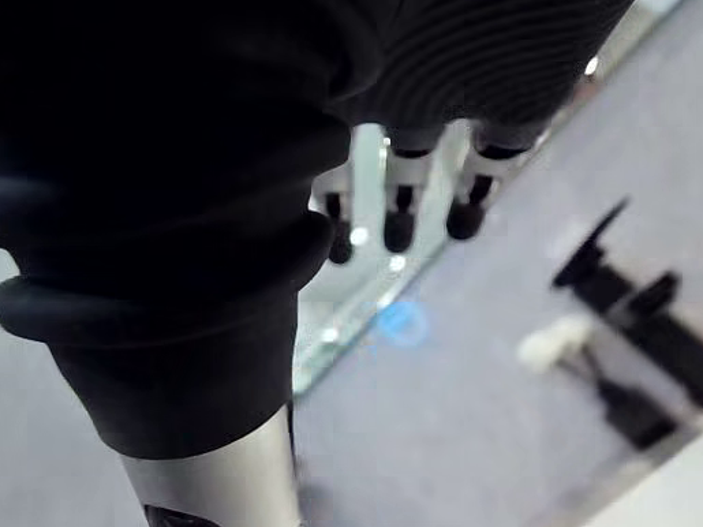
I'd like the distance from the camera to the spot at <478, 124>. (Unit: cm)
11.4 cm

Find the distance between the spot at <483, 94> and the camera. (Unit: cm)
9.4 cm

How far does the spot at <515, 488> lie from the point of view of this shot? (Unit: cm)
45.4 cm

Let me check the distance from the spot at <156, 520> to the spot at <550, 494>. (Unit: cm)
48.5 cm

Camera-to-spot at <550, 494> range? (Unit: cm)
43.4 cm

Estimate the distance between the camera and the spot at <156, 520>. (Unit: cm)
8.2 cm

